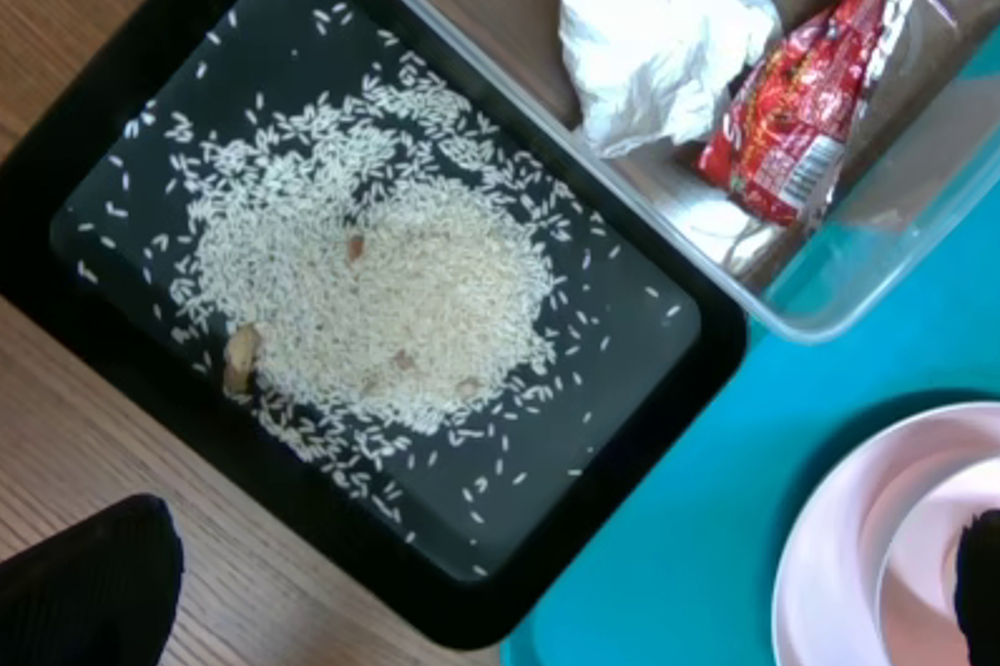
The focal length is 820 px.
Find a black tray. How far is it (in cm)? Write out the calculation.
Pixel: (461, 579)
Opposite edges: (95, 56), (614, 504)
Size in pixels = √((614 − 95)² + (504 − 56)²) = 686 px
True size ≈ 27.7 cm
Distance from the camera = focal length × true size ÷ size in pixels = 820 × 27.7 ÷ 686 = 33.1 cm
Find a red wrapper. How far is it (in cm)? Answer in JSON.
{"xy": [775, 152], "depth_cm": 32.8}
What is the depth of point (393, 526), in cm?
36.4
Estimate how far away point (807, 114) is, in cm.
31.7
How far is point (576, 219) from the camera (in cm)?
36.2
